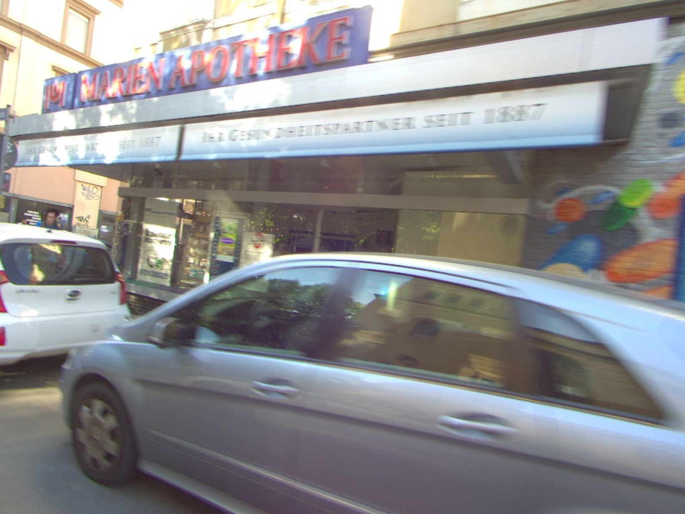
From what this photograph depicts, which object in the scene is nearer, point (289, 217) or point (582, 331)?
point (582, 331)

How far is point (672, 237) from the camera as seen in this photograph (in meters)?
4.18

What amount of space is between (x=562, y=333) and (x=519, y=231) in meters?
3.69

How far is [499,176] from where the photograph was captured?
4.79m

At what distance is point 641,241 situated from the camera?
429 cm

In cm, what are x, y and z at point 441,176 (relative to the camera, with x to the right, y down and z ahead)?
(139, -109, 605)

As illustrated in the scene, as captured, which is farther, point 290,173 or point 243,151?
point 290,173

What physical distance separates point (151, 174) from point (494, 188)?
681cm

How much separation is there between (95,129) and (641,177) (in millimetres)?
7205

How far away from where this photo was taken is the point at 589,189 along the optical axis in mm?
4546

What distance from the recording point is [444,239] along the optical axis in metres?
5.96

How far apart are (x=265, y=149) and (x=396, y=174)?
272 cm

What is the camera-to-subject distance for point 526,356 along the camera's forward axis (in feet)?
9.34

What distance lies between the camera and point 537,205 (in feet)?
15.7

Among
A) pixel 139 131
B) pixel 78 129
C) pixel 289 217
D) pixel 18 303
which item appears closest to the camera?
pixel 18 303

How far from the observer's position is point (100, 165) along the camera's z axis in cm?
620

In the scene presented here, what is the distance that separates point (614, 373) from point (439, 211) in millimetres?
2947

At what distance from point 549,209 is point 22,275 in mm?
5407

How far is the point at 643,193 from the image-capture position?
4333mm

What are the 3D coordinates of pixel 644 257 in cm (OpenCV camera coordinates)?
(297, 1, 430)

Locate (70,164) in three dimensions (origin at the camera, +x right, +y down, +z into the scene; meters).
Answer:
(-4.34, -1.42, 6.60)

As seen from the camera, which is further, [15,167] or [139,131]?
[15,167]

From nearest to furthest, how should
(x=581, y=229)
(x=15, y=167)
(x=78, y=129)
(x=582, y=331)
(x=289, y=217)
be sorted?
(x=582, y=331)
(x=581, y=229)
(x=78, y=129)
(x=15, y=167)
(x=289, y=217)
